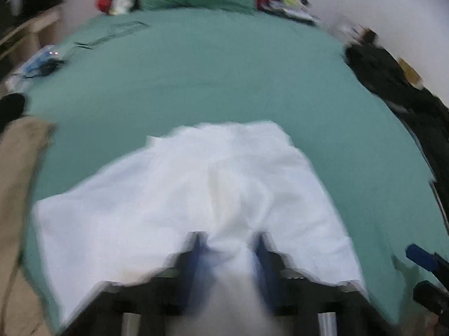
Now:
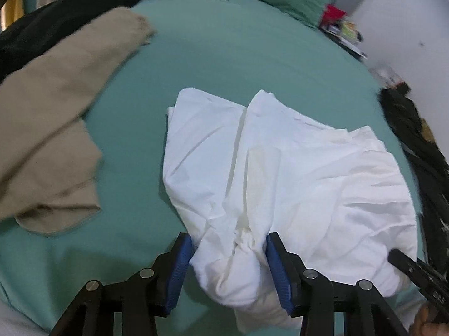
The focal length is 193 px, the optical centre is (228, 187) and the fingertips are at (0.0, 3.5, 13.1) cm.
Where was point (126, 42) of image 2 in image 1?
[22, 167]
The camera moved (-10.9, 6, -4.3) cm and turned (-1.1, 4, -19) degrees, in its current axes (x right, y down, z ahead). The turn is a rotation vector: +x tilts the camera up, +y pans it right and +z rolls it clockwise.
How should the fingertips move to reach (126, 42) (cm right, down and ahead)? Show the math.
In image 1: (22, 167)
Lens distortion: too large to triangulate
Depth ≈ 14.5 cm
Right of the camera ≈ -11.3 cm
Down from the camera ≈ -16.2 cm
Offset = (right, down, depth) - fingertips = (-11.3, -16.2, 14.5) - (0.0, 3.5, 13.1) = (-11.3, -19.7, 1.4) cm
Between the fingers? no
